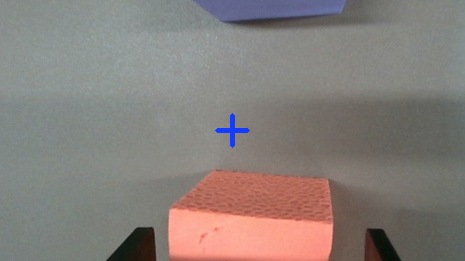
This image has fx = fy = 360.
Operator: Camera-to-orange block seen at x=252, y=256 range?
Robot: Approximately 5 inches.
